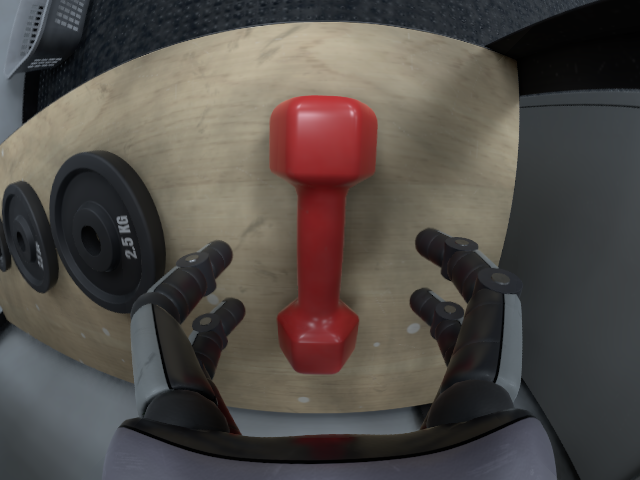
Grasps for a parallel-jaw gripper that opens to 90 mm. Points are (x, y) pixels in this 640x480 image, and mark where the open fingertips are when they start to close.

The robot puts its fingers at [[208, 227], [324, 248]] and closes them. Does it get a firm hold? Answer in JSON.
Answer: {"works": false, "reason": "finger_hits_object"}

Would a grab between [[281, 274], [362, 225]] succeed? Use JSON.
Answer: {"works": true}

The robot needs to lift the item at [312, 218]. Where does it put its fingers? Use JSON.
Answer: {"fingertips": [[284, 238], [356, 240]]}

